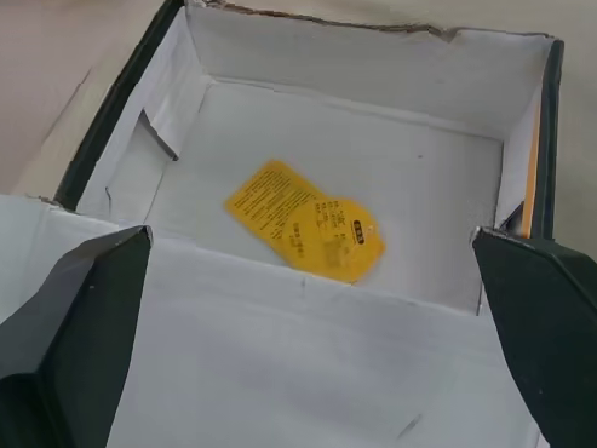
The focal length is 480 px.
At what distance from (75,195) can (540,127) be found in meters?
0.175

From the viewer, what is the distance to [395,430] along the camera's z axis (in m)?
0.130

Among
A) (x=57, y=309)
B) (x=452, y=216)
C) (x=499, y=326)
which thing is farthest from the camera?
(x=452, y=216)

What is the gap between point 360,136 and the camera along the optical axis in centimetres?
24.4

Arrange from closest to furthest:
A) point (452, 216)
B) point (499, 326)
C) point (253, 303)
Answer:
point (499, 326) → point (253, 303) → point (452, 216)

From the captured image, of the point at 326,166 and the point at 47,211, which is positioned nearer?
the point at 47,211

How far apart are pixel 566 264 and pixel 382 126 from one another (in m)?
0.178

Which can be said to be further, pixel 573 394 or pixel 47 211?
pixel 47 211

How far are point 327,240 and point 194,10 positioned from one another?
128mm

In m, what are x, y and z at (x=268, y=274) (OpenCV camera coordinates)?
(-0.009, 0.014, 0.135)

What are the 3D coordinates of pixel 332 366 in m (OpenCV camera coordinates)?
(0.009, 0.040, 0.134)

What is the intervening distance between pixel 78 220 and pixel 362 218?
0.126 metres

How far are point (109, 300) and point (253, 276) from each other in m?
0.061

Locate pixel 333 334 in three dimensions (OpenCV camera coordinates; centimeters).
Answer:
(1.0, 3.1, 13.4)

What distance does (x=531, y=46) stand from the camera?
0.195m

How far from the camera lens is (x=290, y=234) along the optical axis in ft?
0.734

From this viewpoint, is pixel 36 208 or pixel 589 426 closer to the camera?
pixel 589 426

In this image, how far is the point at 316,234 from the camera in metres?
0.223

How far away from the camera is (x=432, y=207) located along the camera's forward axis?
22.5 centimetres

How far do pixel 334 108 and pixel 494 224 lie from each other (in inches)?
3.89

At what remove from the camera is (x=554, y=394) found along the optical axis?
7.7 cm

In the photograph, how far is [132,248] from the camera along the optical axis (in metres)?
0.092

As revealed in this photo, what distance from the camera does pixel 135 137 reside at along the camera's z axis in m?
0.217
